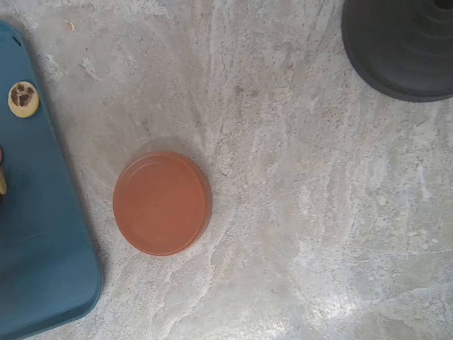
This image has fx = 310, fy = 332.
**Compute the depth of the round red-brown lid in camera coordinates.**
Measured from the camera, the round red-brown lid is 25.8 cm away.

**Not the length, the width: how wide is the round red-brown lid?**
Side to side, the width of the round red-brown lid is about 8.5 cm.

